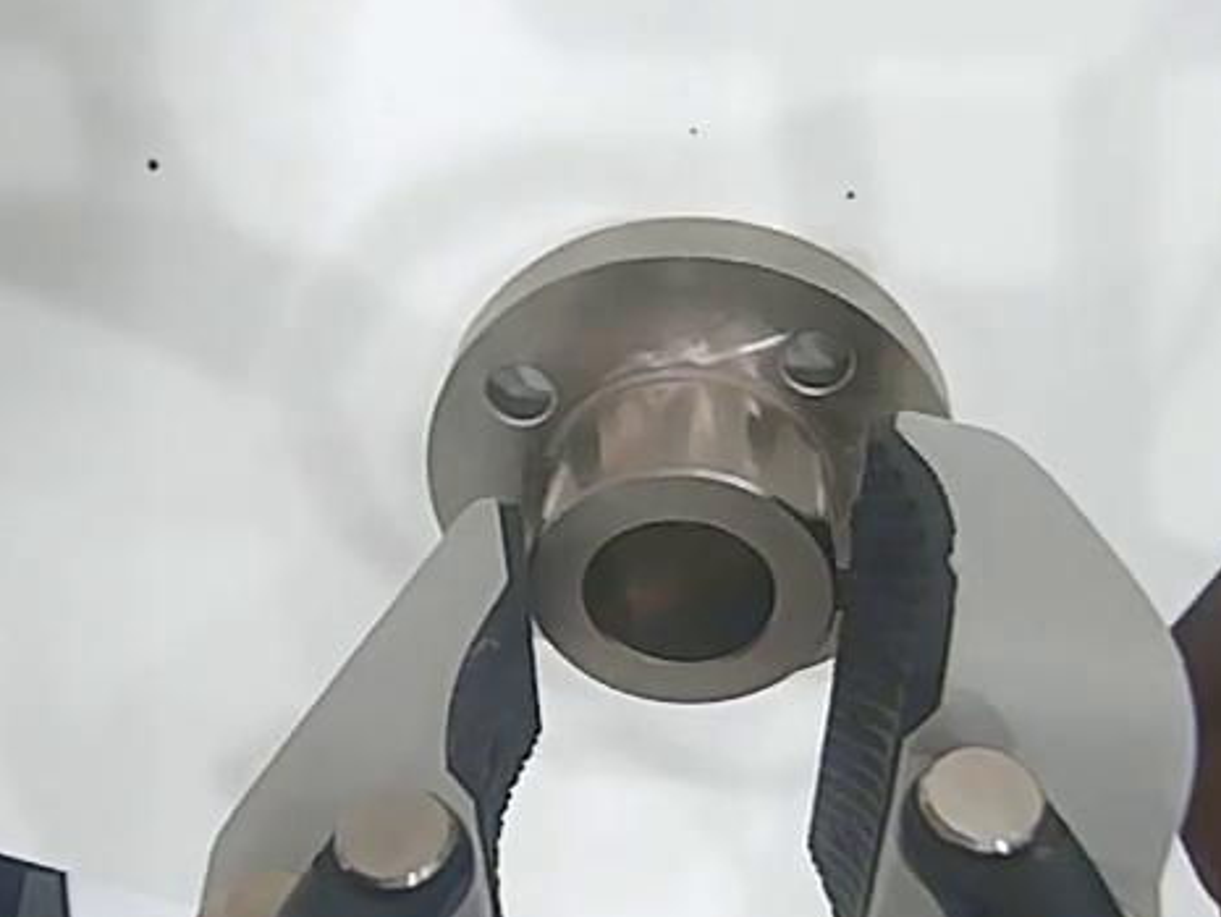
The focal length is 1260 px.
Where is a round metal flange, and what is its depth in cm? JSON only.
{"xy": [677, 402], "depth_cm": 12.2}
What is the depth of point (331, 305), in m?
0.131
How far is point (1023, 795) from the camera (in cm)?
8.2
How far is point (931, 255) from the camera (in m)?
0.122
